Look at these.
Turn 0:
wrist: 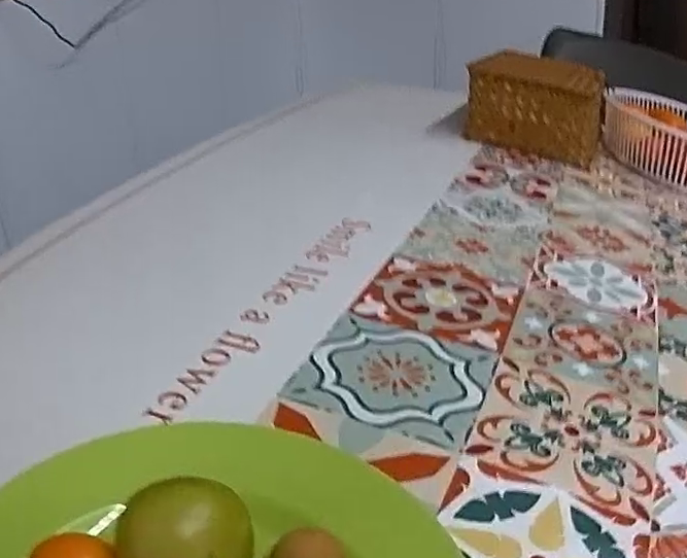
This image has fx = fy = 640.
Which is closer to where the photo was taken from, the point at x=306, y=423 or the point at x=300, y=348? The point at x=306, y=423
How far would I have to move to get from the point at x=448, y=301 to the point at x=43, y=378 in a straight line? 10 inches
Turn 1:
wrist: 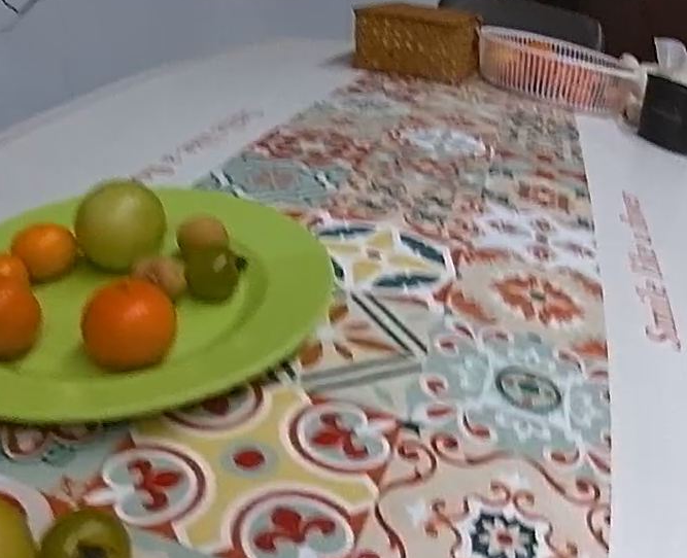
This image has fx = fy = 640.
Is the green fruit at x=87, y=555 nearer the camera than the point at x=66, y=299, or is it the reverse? The green fruit at x=87, y=555
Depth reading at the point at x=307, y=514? 8 inches
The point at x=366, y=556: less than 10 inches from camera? Yes
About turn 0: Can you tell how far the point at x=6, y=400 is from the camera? 12 inches
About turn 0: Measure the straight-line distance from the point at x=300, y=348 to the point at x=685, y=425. 9 inches
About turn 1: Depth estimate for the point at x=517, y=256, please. 16 inches
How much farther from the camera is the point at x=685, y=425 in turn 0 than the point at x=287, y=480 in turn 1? 4 inches
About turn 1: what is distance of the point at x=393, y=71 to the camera 35 inches
